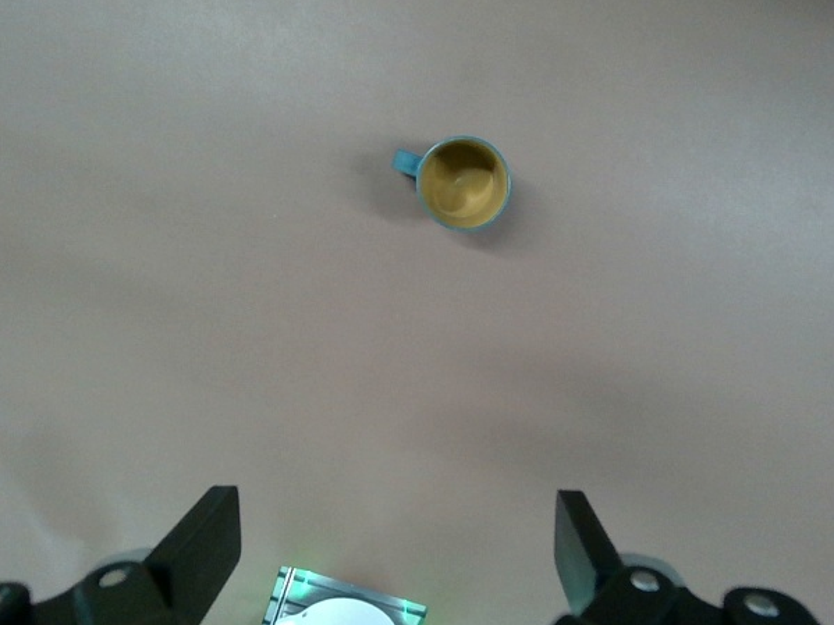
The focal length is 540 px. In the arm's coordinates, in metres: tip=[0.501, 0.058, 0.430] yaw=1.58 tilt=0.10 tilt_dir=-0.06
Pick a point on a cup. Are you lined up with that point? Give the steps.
Cup: at (464, 178)
Spot straight below the gripper: (426, 275)
Offset right in the image ≈ 0.039 m
Offset up in the image ≈ 0.101 m
Image right, in the arm's axes = (cos(yaw), sin(yaw)) = (cos(1.58), sin(1.58)) = (-0.009, 1.000)
Image up, in the arm's axes = (-sin(yaw), cos(yaw)) = (-1.000, -0.009)
Move = offset right × image right + offset up × image up = 0.039 × (-0.009, 1.000) + 0.101 × (-1.000, -0.009) = (-0.101, 0.038) m
Target = tip + move = (0.501, 0.058) + (-0.101, 0.038) = (0.400, 0.096) m
Length of the move = √((-0.101)² + 0.038²) = 0.108 m
Lined up (within 0.02 m)? 0.108 ≥ 0.02, so no
